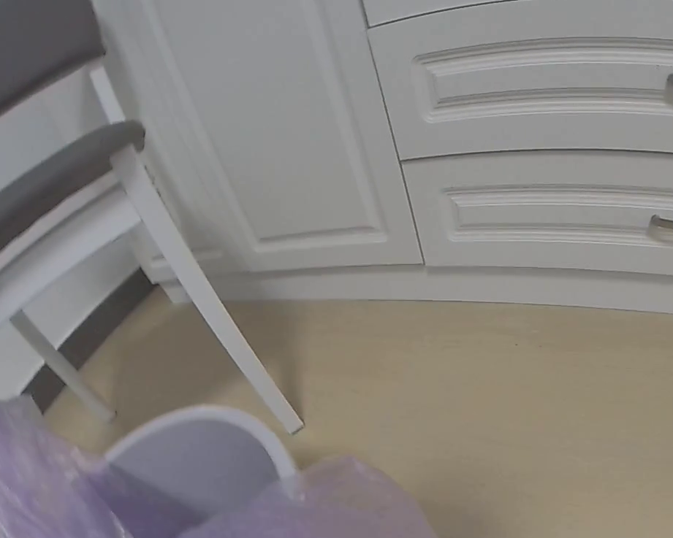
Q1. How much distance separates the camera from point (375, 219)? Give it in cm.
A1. 63.4 cm

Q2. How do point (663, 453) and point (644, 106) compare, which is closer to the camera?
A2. Point (663, 453)

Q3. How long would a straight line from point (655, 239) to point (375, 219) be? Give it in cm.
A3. 42.4 cm

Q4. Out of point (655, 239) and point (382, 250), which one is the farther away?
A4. Point (382, 250)

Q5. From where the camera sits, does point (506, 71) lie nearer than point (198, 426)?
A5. No

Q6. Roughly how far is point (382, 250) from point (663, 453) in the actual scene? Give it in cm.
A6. 52.1 cm

